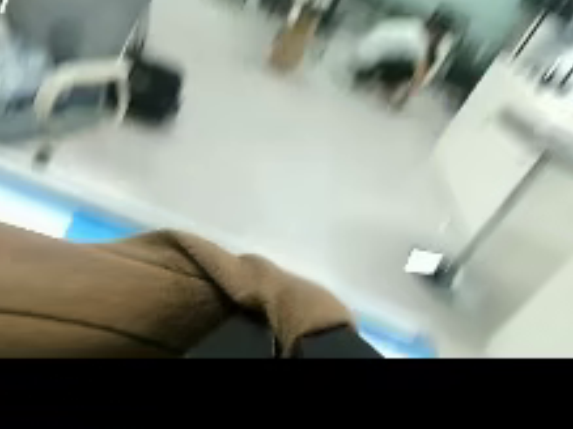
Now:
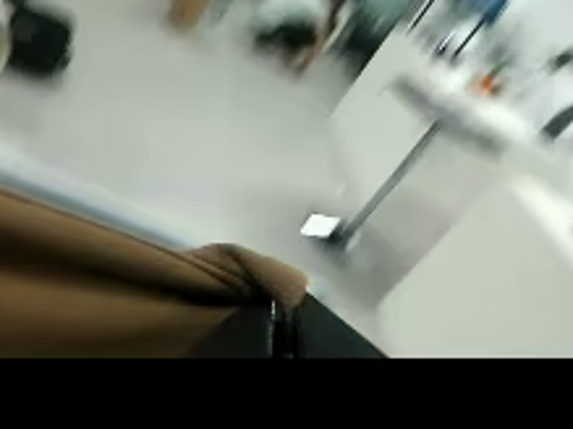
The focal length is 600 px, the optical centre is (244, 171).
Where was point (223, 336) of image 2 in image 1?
on the gripper
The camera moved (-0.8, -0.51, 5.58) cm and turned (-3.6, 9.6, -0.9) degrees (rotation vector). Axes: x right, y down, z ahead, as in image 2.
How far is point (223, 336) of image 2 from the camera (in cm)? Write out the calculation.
In image 1: it moves with the camera, so can't triangulate
Depth by eye ≈ 14.8 cm
